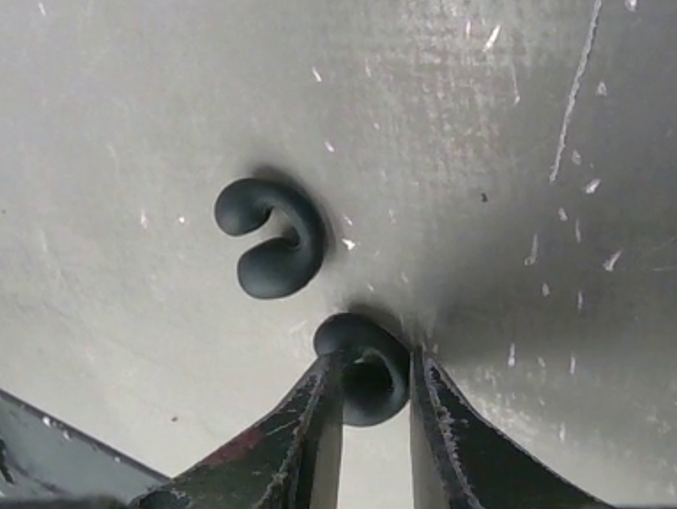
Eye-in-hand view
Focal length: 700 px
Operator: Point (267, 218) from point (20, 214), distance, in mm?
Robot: 126 millimetres
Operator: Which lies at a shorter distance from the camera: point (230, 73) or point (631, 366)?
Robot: point (631, 366)
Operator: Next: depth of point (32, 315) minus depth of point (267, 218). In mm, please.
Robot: 130 millimetres
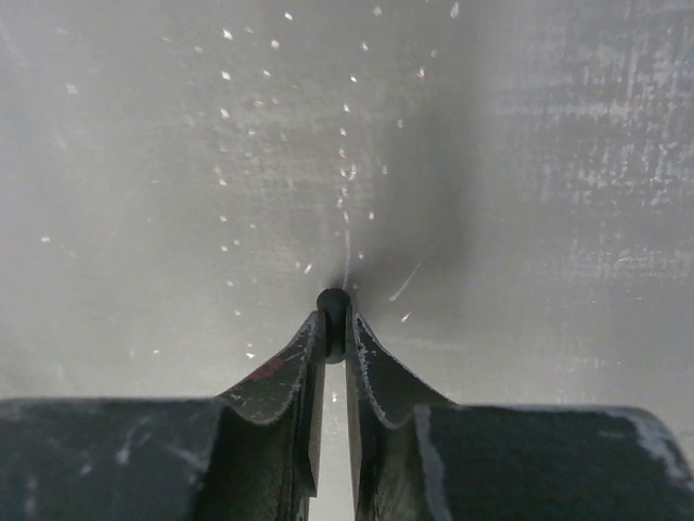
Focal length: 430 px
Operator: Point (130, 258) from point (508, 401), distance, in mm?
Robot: 165 millimetres
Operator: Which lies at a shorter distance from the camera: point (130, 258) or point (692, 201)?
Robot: point (692, 201)
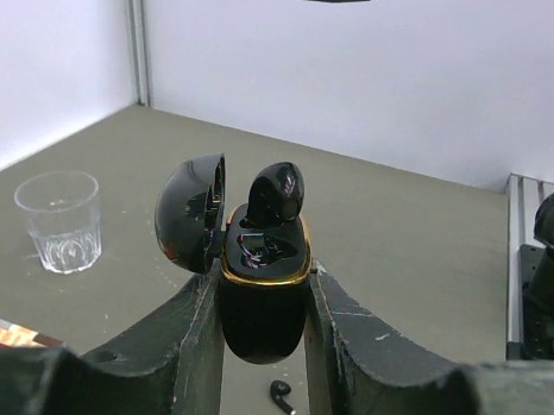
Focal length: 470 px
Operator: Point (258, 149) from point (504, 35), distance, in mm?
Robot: 410 millimetres
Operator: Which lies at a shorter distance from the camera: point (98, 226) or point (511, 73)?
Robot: point (98, 226)
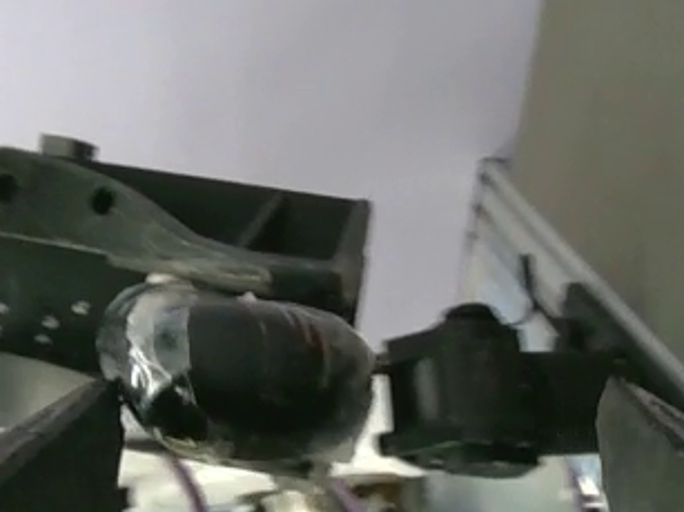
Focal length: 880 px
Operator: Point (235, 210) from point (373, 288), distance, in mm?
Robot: 588 millimetres
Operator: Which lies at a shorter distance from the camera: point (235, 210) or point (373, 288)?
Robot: point (235, 210)
